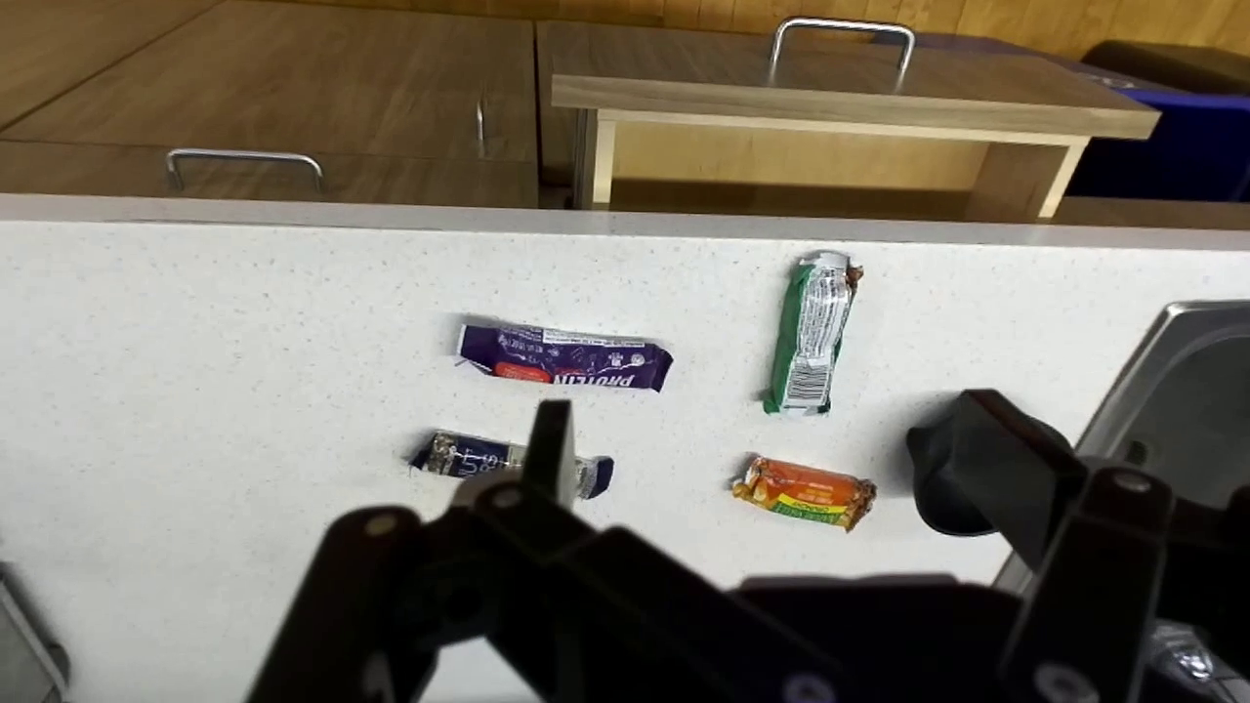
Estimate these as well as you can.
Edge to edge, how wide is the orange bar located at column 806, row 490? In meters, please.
roughly 0.04m
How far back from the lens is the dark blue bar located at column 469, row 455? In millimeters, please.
It's roughly 536mm from the lens.
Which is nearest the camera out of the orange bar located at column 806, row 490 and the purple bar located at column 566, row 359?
The purple bar.
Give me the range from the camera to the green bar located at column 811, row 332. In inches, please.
About 19in.
